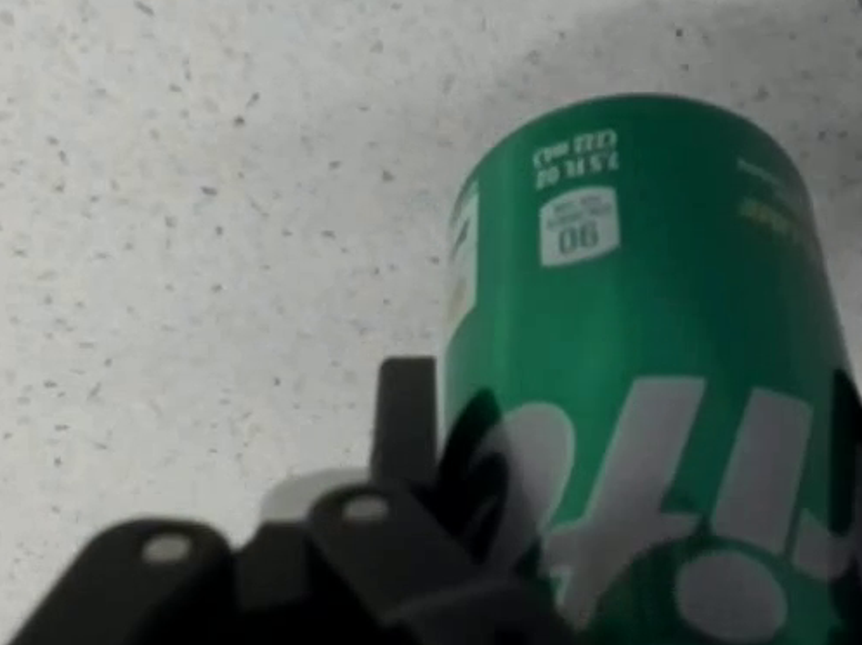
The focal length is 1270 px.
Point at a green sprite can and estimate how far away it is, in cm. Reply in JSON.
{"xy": [653, 285], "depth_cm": 15.9}
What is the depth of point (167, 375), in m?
0.320
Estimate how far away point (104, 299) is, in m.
0.304
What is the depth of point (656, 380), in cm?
14.8
